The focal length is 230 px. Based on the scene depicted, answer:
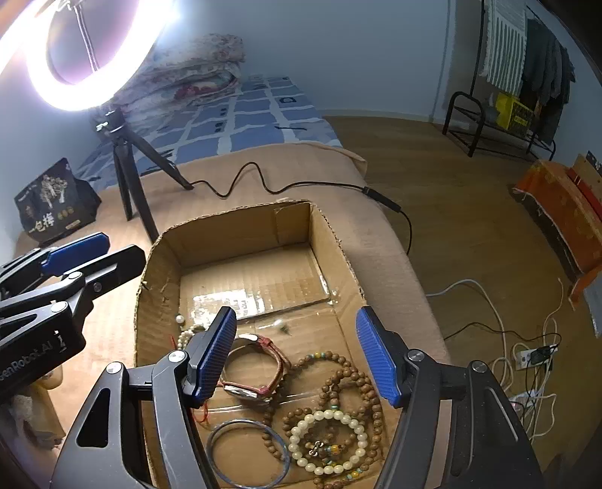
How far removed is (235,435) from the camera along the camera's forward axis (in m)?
0.14

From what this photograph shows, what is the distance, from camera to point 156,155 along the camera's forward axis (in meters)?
0.28

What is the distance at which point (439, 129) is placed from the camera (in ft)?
4.36

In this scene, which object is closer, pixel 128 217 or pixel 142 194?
pixel 142 194

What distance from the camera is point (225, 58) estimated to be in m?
0.64

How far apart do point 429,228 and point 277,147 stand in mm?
609

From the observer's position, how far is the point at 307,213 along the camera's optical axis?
9.07 inches

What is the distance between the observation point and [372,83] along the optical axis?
1200mm

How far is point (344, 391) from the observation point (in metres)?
0.16

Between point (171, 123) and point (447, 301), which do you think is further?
point (171, 123)

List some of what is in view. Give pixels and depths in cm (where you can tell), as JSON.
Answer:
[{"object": "grey bangle", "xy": [248, 451]}, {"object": "power strip", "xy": [527, 357]}, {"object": "brown wooden bead string", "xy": [354, 380]}, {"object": "red-strapped watch", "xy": [260, 372], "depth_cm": 17.8}, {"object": "cream bead bracelet", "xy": [327, 440]}, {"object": "open cardboard box", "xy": [245, 225], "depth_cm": 23.0}]

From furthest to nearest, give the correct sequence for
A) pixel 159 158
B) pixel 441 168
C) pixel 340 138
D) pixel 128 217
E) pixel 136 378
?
pixel 340 138
pixel 441 168
pixel 128 217
pixel 159 158
pixel 136 378

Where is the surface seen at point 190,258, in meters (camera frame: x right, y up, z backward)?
(-0.117, -0.009, -0.237)

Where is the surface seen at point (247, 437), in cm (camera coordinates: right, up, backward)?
(-4.0, -15.3, -14.0)

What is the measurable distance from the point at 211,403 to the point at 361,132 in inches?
56.08

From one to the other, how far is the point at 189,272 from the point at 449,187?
110.4 cm

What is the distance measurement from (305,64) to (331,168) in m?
1.22

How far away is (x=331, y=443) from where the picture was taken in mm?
130
